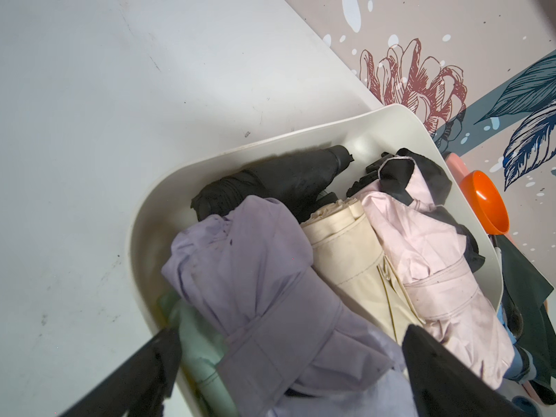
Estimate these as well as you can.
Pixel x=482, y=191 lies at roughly 0.420 m from the camera.
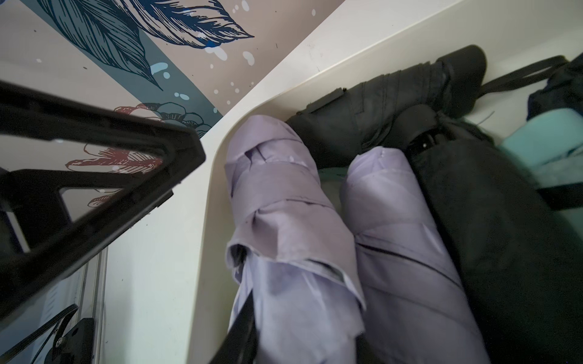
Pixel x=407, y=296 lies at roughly 0.090 m from the camera.
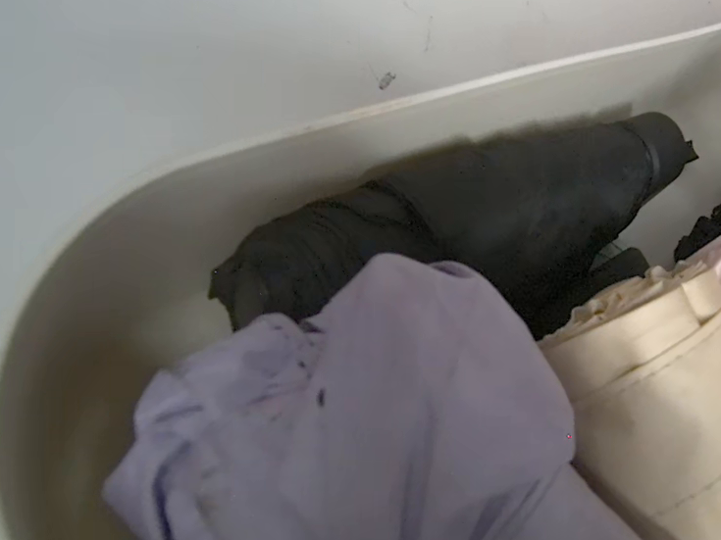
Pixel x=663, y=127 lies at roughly 0.221 m from the camera.
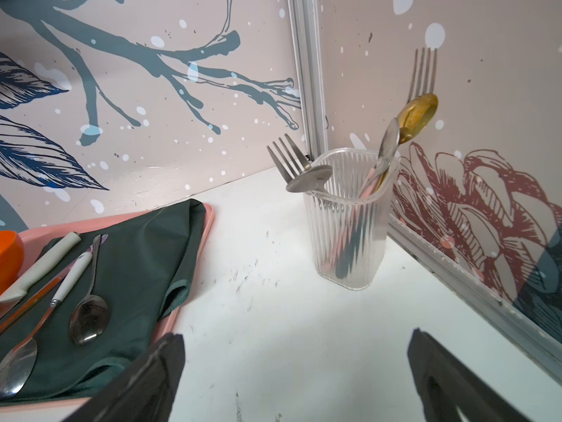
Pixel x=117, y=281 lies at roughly 0.315 m from the camera.
